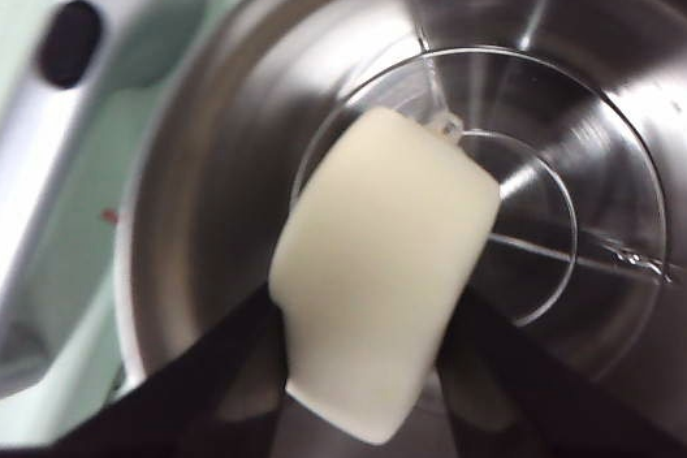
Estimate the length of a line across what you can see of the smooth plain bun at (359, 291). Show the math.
Real size ~ 5.3 cm
Edges: (309, 408), (430, 129)
Apparent size = sqrt((430 - 309)**2 + (408 - 129)**2) = 304 px
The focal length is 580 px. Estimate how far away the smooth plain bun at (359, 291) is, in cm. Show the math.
Distance = focal length * real size / apparent size = 580 * 5.3 / 304 = 10.1 cm
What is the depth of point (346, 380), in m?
0.097
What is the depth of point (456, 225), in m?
0.099
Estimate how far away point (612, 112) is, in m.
0.166
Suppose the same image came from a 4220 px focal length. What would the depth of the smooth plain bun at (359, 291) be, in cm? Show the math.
Distance = focal length * real size / apparent size = 4220 * 5.3 / 304 = 73.6 cm
